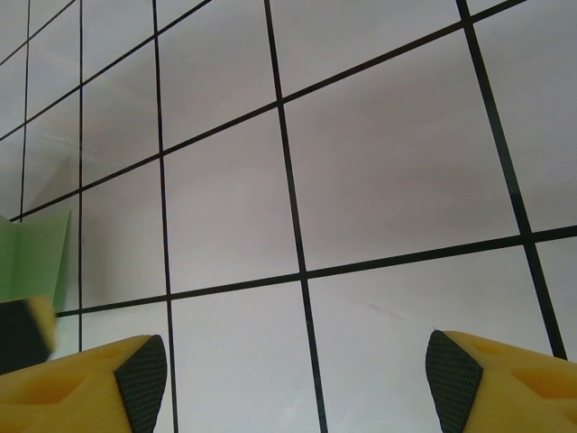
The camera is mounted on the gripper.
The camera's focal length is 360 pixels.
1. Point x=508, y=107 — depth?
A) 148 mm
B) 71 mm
A)
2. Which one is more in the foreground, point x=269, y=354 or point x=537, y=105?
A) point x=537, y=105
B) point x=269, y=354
A)
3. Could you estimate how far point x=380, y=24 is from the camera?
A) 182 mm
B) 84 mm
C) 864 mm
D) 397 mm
A)
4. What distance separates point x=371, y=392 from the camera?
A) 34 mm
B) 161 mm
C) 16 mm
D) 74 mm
B)
